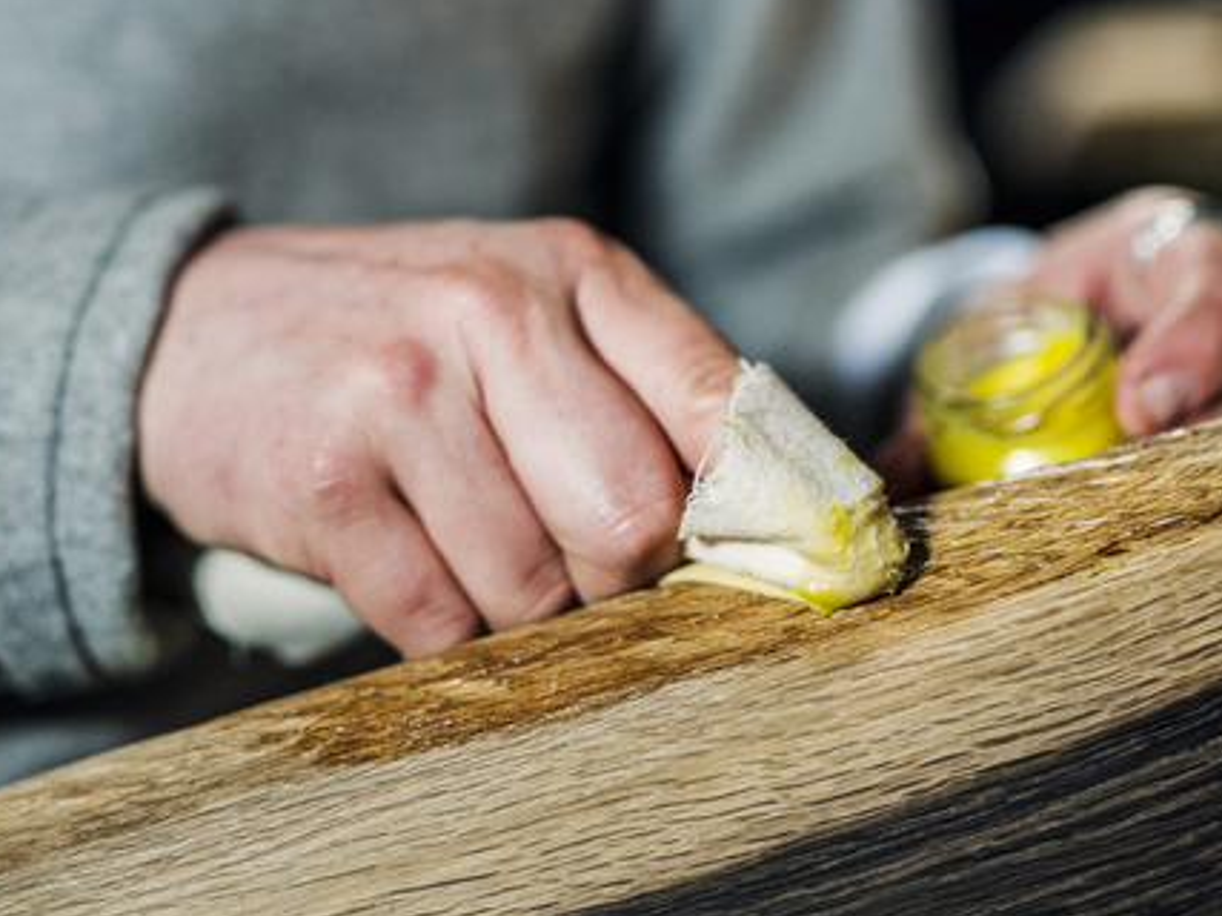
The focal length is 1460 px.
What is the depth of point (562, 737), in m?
0.226
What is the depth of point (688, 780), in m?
0.223
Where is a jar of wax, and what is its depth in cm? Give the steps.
Pixel: (1017, 385)
Edge pixels: (925, 433), (1108, 333)
Span in the image = √((1108 − 925)² + (433 − 333)²) = 209 px
Actual span ≈ 4.6 cm
Distance from the camera = focal length × actual span / span in the image = 1460 × 4.6 / 209 = 32.1 cm
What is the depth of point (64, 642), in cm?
28.7
